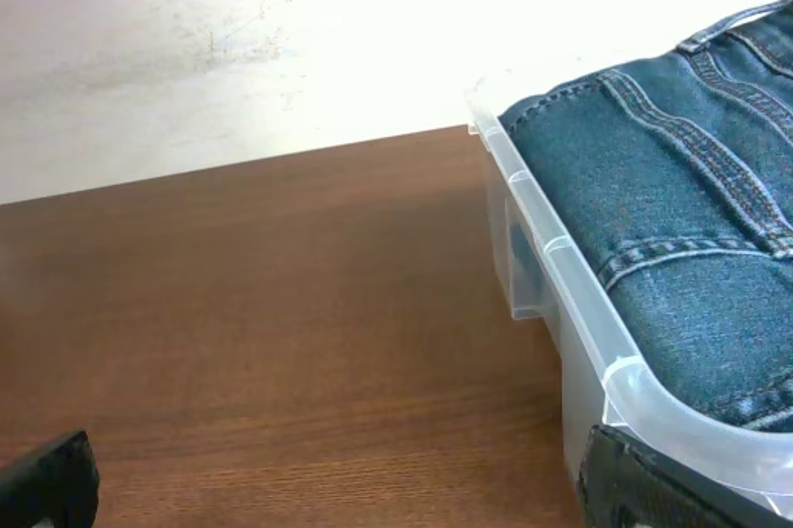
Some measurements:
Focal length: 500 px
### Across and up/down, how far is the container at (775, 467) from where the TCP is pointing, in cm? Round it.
right by 9 cm; down by 1 cm

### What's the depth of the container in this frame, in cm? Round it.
11 cm

